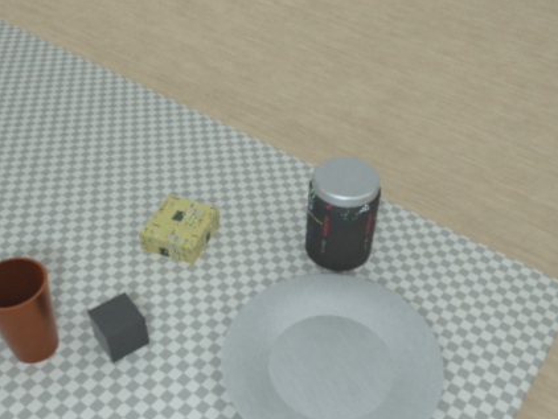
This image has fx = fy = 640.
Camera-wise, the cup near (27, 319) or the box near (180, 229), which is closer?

the cup

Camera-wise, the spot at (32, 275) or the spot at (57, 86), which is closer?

the spot at (32, 275)

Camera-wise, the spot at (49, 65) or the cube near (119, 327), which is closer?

the cube near (119, 327)

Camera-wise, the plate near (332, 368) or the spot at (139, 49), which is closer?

the plate near (332, 368)

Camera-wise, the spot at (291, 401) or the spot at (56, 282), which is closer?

the spot at (291, 401)

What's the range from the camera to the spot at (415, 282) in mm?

around 781 millimetres

